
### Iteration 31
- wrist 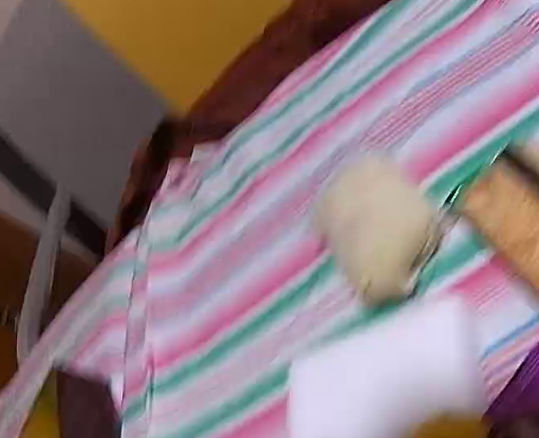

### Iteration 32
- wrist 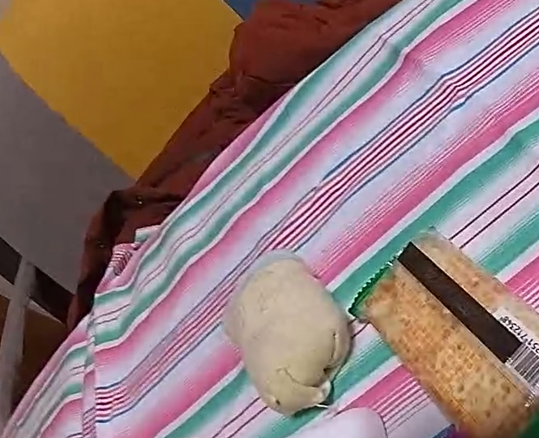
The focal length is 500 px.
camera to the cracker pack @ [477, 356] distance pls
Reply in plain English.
I'd say 15.9 centimetres.
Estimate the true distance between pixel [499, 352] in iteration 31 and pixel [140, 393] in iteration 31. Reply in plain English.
Straight line: 26.8 centimetres.
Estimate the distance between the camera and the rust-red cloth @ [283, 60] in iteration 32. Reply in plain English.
That's 40.6 centimetres.
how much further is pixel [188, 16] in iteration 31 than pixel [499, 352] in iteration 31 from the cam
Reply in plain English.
It's 70.1 centimetres deeper.
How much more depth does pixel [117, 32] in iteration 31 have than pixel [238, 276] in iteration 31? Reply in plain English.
The gap is 57.7 centimetres.
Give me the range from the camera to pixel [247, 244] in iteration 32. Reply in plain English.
It's roughly 33.6 centimetres from the lens.
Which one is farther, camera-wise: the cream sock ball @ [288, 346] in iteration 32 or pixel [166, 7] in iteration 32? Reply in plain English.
Pixel [166, 7] in iteration 32 is farther.
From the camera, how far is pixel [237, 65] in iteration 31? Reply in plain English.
Roughly 87.8 centimetres.
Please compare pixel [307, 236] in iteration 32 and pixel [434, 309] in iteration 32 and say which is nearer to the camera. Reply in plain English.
pixel [434, 309] in iteration 32
